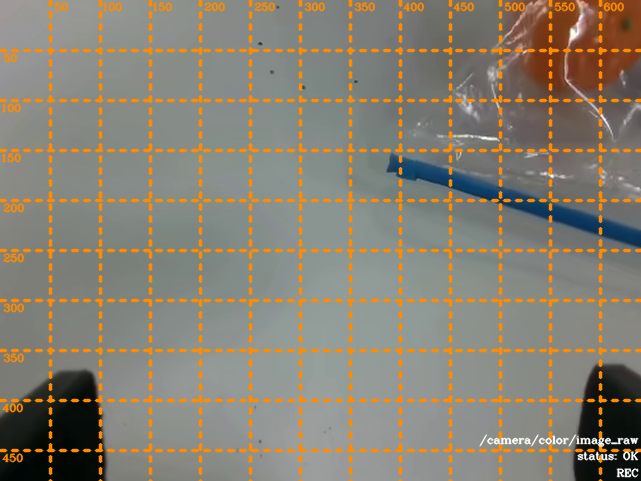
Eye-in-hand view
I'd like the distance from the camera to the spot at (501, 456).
about 32.0 centimeters

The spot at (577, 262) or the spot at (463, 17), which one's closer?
the spot at (577, 262)

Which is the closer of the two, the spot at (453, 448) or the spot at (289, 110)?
the spot at (453, 448)

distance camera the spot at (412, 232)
about 36.6 centimeters

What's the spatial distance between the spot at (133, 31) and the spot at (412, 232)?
about 23.3 centimeters

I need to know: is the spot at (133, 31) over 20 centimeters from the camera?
yes

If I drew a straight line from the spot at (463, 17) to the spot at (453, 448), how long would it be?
about 28.3 centimeters

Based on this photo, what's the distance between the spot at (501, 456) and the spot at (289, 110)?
about 23.3 centimeters

